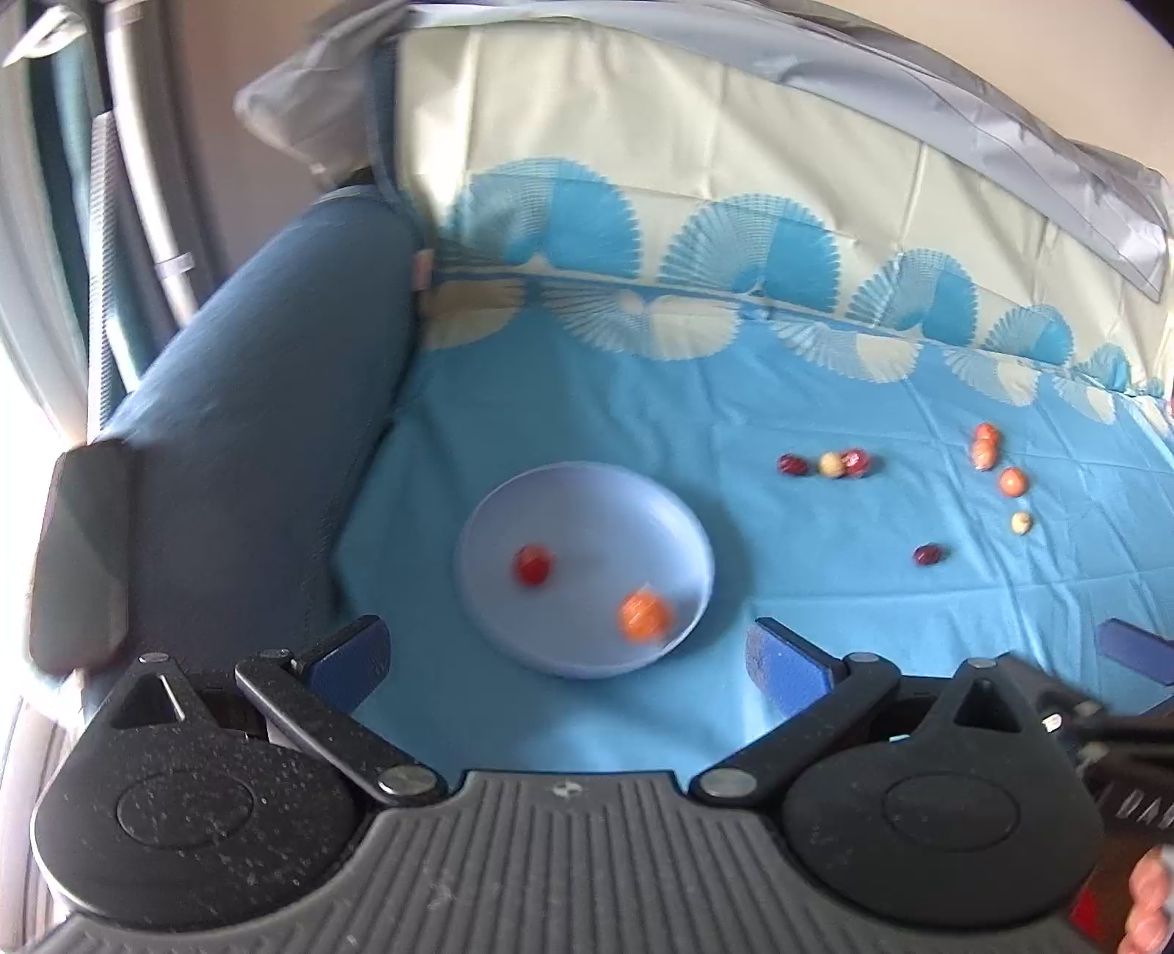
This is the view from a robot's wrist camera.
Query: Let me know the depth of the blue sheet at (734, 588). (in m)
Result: roughly 0.437 metres
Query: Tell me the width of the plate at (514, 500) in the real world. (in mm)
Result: roughly 198 millimetres
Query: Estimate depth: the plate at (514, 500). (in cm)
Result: roughly 46.2 centimetres
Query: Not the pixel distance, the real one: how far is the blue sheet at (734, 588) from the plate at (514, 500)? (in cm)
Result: roughly 20.0 centimetres
